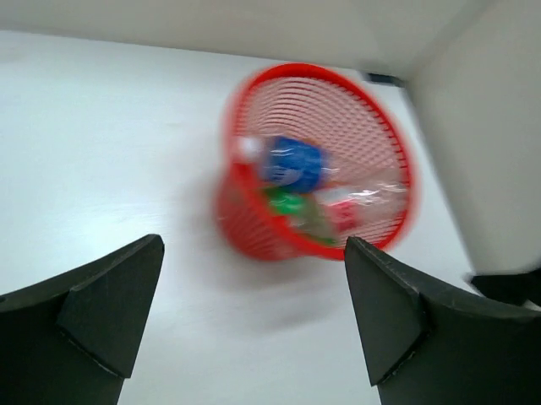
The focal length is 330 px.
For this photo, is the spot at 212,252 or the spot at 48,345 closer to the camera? The spot at 48,345
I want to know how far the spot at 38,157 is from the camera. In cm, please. 45.9 cm
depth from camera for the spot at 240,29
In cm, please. 61.5 cm
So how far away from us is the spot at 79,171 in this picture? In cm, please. 47.4 cm
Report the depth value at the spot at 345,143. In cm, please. 50.2 cm
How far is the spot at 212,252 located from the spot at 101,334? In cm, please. 41.9 cm
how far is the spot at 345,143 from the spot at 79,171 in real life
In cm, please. 39.3 cm
